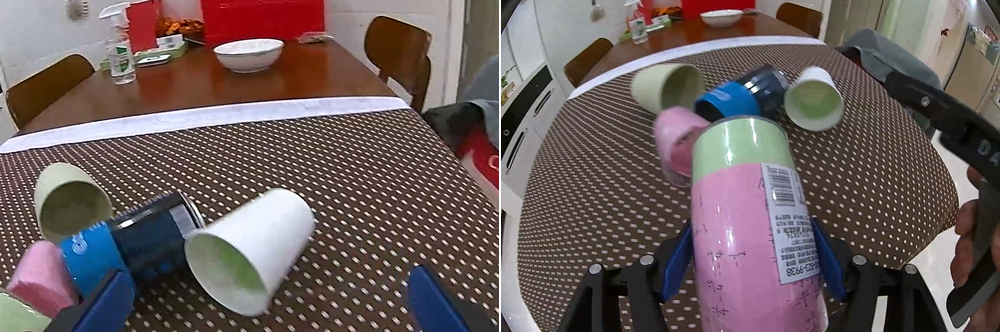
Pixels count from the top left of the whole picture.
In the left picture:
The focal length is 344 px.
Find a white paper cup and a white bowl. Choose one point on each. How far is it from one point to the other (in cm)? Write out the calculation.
White paper cup: pixel (249, 249), depth ≈ 21.6 cm
White bowl: pixel (249, 53), depth ≈ 73.4 cm
Gap in the image plane ≈ 32.4 cm
Depth gap = 73.4 - 21.6 = 51.8 cm
Straight-line distance = sqrt(gap in the image plane^2 + depth gap^2) = sqrt(32.4^2 + 51.8^2) = 61.1 cm
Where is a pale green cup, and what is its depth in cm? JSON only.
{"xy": [69, 205], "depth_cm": 30.5}
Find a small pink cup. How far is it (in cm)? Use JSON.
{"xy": [44, 280], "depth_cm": 20.7}
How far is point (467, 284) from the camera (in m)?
0.24
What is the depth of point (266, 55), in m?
0.74
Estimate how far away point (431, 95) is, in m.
1.41
